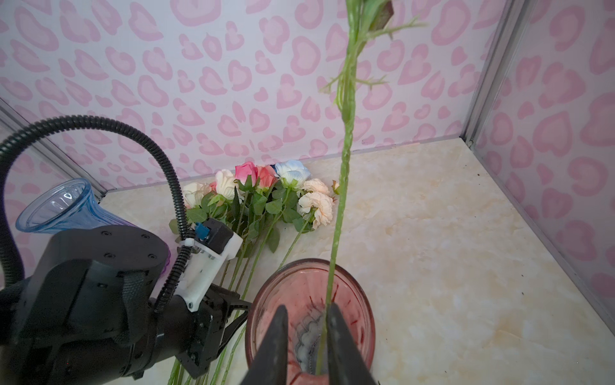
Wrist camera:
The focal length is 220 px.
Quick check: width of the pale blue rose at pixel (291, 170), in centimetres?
It measures about 6.7 centimetres.
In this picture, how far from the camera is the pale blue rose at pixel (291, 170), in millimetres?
482 millimetres from the camera.
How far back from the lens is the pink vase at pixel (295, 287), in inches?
Depth: 7.7 inches.
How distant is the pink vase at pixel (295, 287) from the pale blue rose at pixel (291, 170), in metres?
Just about 0.315 metres.
